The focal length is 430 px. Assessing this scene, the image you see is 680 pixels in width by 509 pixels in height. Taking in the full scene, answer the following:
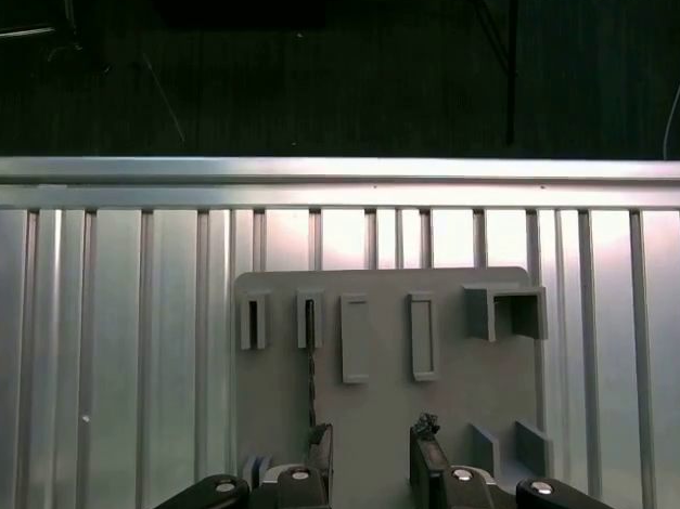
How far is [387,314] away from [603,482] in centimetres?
19.9

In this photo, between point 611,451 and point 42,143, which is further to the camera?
point 42,143

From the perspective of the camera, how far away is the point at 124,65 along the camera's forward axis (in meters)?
1.114

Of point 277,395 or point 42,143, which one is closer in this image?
point 277,395

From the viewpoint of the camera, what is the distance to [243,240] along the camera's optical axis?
0.998 ft

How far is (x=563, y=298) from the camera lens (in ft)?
1.023

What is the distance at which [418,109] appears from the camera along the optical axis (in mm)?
1138

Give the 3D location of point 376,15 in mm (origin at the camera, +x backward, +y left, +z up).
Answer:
(-1157, -100, 646)

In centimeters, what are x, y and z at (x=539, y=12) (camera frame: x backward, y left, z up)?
(-119.1, -55.7, 67.7)

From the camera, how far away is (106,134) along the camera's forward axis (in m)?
1.098

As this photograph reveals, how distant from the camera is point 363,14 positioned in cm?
115.6

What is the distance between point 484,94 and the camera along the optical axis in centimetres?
115.2

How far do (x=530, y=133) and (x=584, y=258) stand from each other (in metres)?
0.953

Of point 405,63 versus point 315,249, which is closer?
point 315,249

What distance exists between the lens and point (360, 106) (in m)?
1.132

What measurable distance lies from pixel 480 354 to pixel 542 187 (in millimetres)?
132

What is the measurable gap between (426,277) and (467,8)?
3.781 ft
